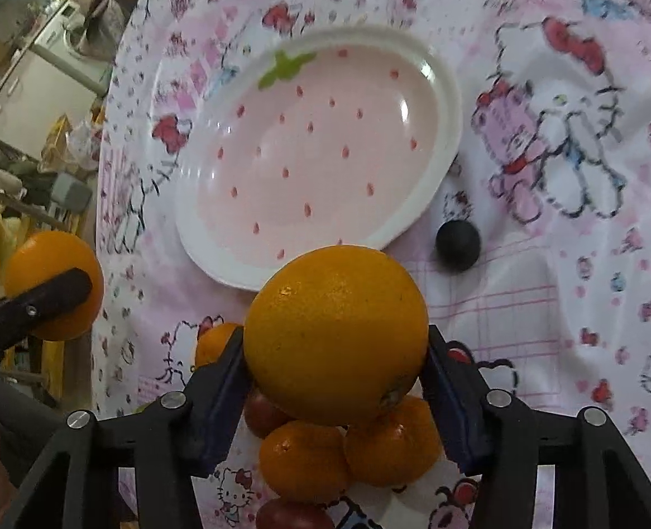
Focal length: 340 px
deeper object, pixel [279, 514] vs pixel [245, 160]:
pixel [245, 160]
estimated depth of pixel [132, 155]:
30 centimeters
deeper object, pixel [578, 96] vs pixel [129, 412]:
pixel [129, 412]
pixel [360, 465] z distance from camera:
12 centimeters
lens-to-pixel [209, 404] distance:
8 centimeters
